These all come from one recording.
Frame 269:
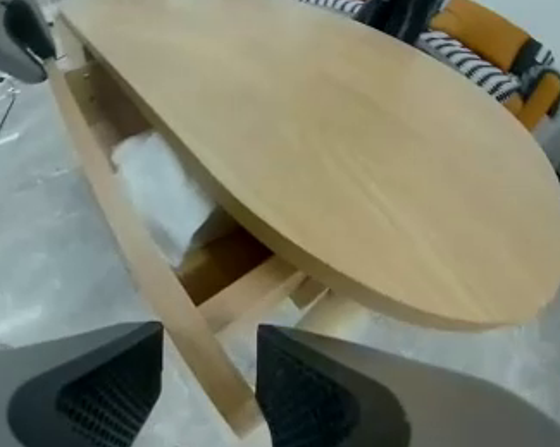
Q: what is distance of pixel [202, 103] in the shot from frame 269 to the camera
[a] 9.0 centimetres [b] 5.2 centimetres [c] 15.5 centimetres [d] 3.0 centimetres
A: c
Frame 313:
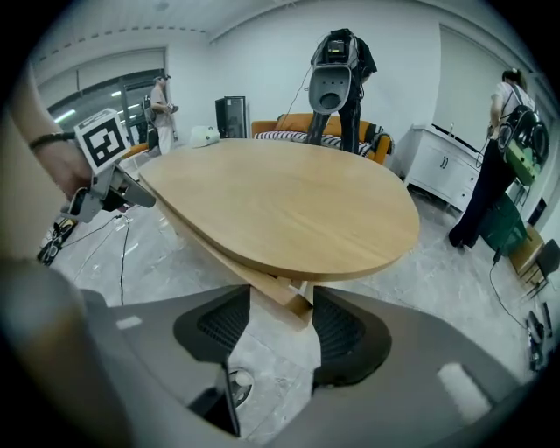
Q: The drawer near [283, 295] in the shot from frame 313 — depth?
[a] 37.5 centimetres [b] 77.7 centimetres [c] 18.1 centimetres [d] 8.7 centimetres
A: d
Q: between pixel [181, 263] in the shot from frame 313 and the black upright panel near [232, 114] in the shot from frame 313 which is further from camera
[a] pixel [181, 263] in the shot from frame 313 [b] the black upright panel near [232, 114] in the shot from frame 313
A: b
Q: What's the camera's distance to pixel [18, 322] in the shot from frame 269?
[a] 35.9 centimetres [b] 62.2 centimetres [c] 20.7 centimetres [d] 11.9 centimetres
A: a
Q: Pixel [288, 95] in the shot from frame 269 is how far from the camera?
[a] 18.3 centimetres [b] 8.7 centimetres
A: a
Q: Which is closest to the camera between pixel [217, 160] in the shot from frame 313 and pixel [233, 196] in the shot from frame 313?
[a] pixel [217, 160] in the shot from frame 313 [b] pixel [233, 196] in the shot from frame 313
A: b
